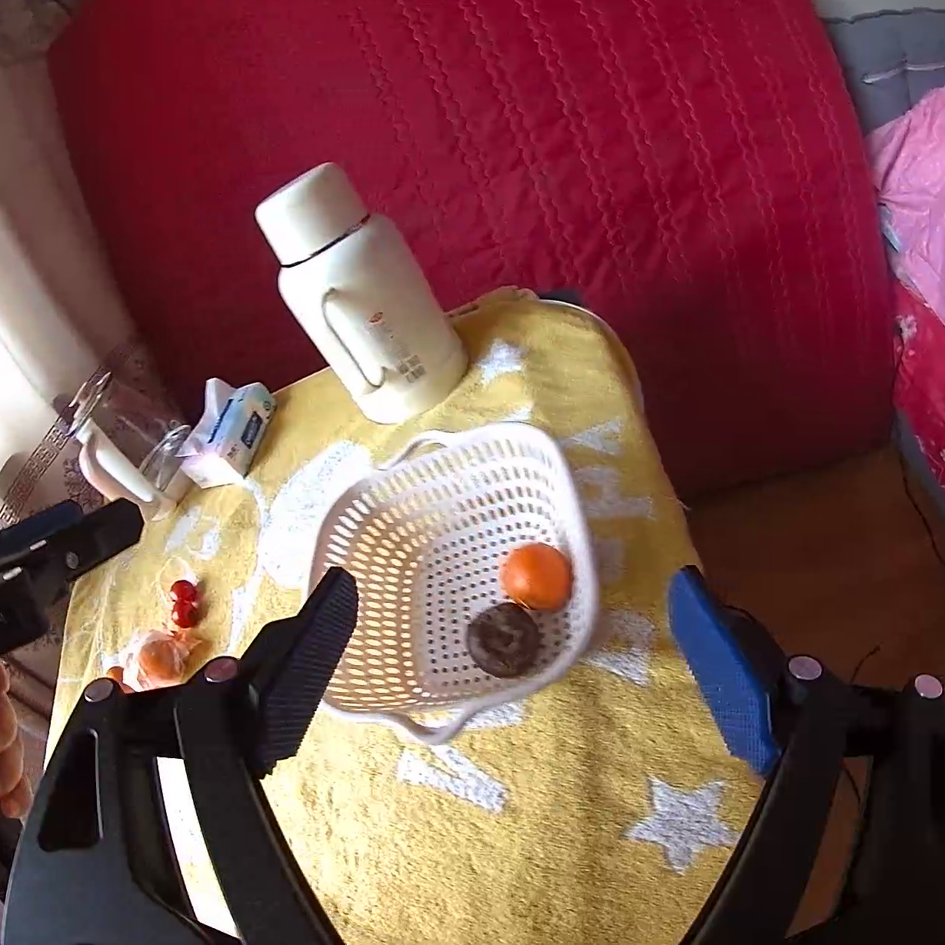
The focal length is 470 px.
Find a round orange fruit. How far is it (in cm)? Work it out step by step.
Pixel: (535, 577)
Edge pixels: (534, 609), (538, 542)
Size in the image = √((538 - 534)² + (609 - 542)²) = 67 px
True size ≈ 3.8 cm
Distance = focal length × true size / size in the image = 470 × 3.8 / 67 = 26.7 cm
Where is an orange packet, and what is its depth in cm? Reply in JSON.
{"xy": [161, 657], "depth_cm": 30.9}
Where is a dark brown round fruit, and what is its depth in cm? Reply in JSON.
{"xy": [504, 638], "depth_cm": 24.3}
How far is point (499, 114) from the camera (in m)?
0.696
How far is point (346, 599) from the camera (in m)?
0.114
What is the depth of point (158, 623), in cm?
39.1
